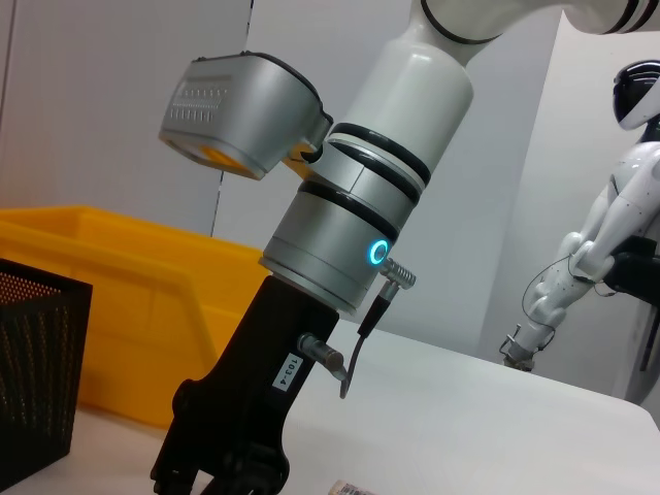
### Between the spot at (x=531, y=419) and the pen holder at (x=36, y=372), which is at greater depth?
spot at (x=531, y=419)

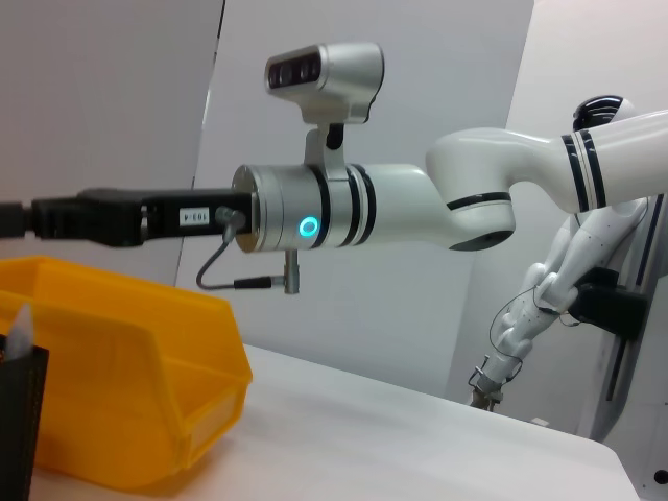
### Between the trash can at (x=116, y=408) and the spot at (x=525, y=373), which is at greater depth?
spot at (x=525, y=373)

